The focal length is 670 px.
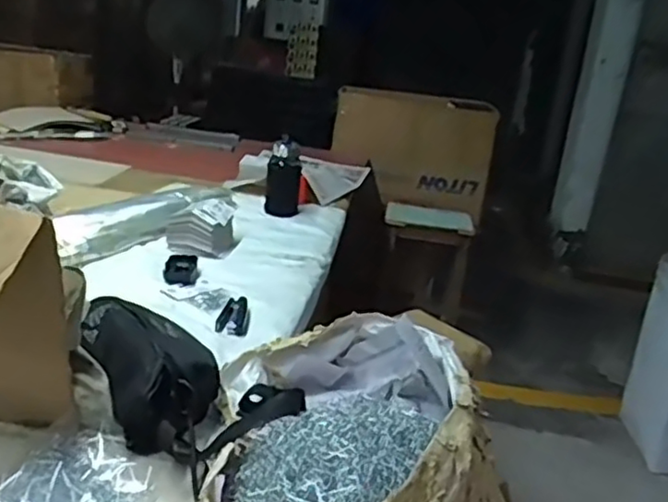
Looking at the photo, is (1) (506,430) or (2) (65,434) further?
(1) (506,430)

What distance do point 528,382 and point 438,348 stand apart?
214.9 cm

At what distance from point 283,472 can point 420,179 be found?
219.9 cm

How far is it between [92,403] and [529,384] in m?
2.330

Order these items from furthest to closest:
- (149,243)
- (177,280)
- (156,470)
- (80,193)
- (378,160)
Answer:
(378,160), (80,193), (149,243), (177,280), (156,470)

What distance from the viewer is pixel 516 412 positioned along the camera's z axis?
2481 mm

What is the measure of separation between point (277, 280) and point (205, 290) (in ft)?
0.515

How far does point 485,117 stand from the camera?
2.631m

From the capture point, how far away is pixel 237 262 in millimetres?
1347

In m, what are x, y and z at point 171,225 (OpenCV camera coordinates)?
(-0.324, -0.050, 1.335)

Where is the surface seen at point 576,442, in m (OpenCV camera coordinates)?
(0.858, 0.678, 2.378)

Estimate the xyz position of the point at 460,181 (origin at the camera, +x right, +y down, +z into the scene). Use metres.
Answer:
(0.523, -0.287, 2.769)

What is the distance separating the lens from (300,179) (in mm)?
1698

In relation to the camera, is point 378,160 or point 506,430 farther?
point 378,160

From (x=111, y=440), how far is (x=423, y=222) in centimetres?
195.1

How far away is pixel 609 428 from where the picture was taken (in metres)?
2.559

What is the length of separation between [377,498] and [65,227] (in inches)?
33.91

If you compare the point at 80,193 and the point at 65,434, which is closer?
the point at 65,434

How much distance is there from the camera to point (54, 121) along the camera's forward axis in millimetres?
2208

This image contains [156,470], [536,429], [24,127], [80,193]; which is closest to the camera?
[156,470]

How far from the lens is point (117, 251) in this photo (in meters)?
1.289

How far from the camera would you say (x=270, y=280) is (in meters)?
1.250

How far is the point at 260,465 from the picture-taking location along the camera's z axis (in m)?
0.625
